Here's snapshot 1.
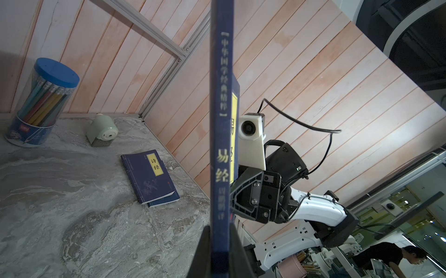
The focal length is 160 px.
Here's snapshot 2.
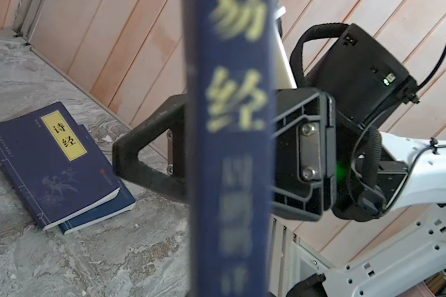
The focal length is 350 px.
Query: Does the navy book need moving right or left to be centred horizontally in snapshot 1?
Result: right
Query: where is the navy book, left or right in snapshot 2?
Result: left
